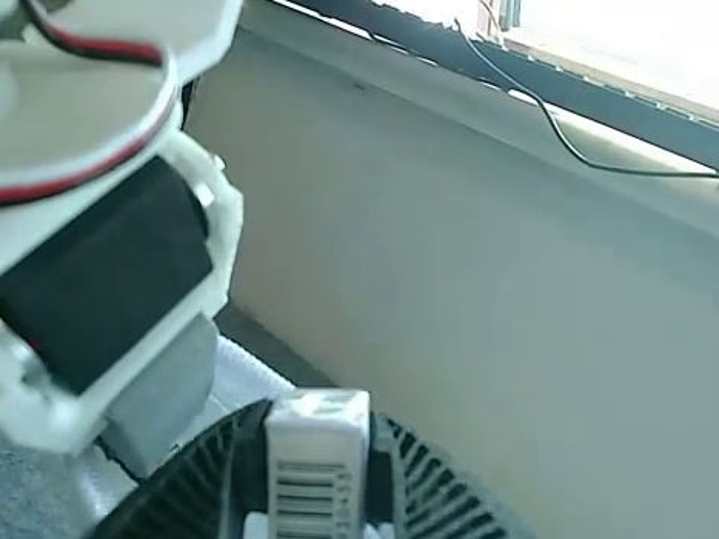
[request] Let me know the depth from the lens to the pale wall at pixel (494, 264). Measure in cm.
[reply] It's about 49.6 cm away.
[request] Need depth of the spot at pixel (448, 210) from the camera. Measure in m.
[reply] Somewhere near 0.520 m.
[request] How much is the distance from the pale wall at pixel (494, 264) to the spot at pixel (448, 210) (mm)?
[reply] My estimate is 56 mm.
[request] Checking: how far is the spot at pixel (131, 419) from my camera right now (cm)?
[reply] 11.4 cm or so.
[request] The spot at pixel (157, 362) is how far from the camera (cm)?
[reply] About 11.4 cm.
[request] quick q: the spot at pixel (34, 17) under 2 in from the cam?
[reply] no
